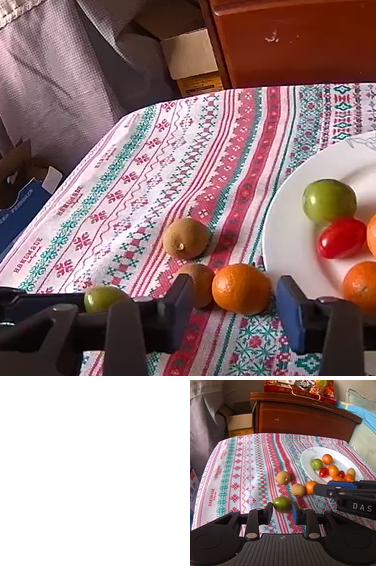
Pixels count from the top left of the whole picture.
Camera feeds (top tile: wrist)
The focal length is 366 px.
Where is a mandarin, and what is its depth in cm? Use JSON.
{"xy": [241, 288], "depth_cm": 18.6}
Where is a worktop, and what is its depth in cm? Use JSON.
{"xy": [189, 162], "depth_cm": 34.0}
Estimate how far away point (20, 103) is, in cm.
54.6
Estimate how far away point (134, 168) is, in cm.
35.7
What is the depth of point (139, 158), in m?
0.370
